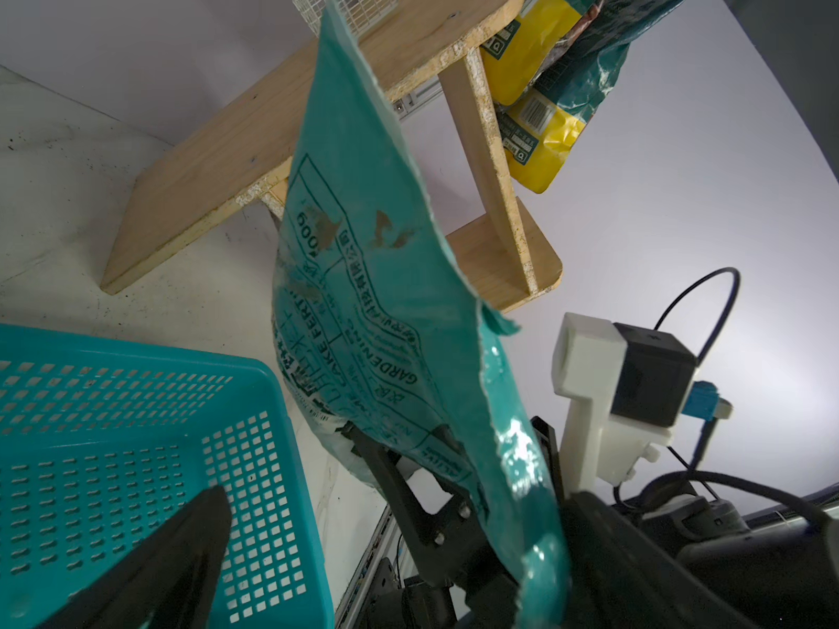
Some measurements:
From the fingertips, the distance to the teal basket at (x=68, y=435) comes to 13.1 in.
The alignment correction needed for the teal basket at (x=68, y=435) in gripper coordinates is 10.6 in to the left and 5.0 in down.
